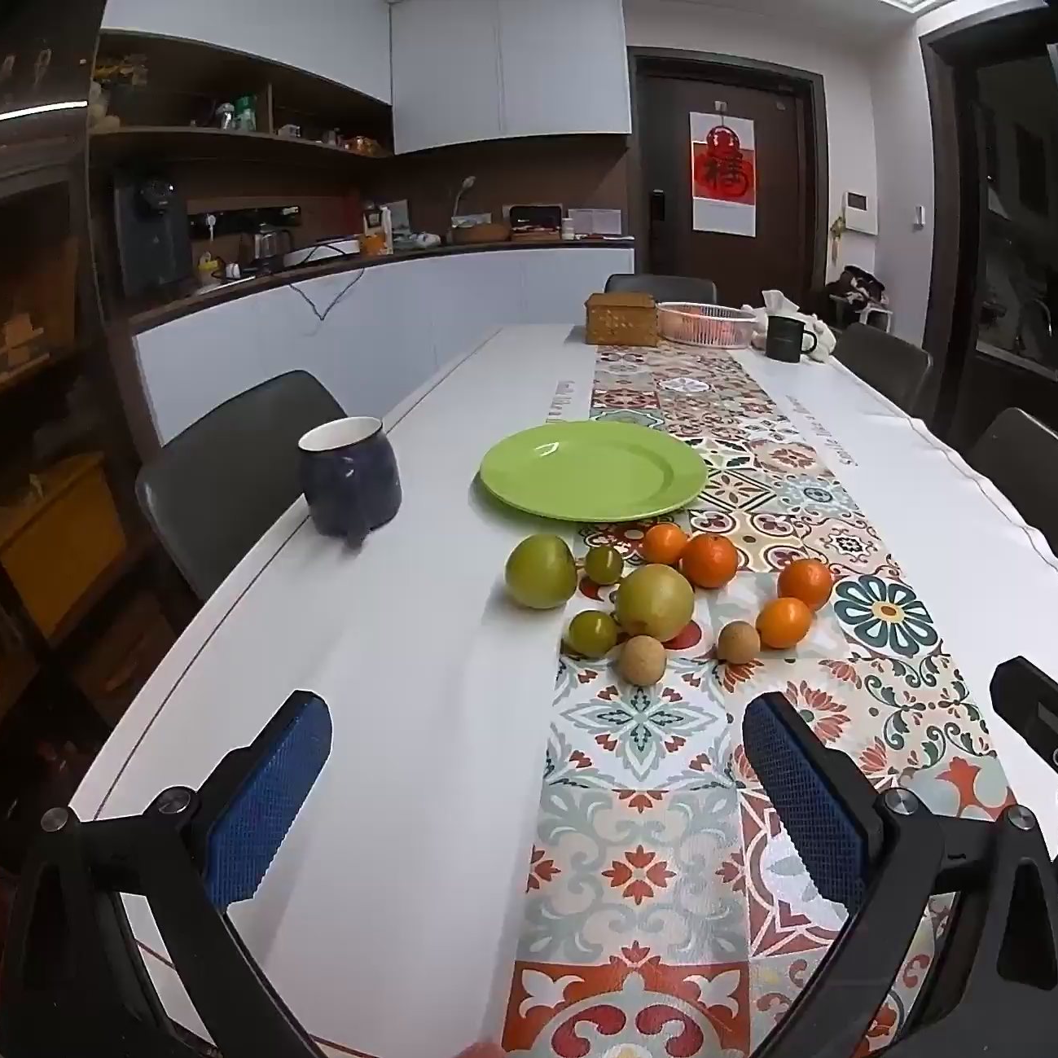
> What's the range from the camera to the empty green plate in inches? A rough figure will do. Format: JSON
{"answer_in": 20}
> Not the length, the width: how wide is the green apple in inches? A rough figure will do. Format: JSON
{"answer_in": 2}
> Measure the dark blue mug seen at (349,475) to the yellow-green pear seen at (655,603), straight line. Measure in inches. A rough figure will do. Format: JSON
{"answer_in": 10}
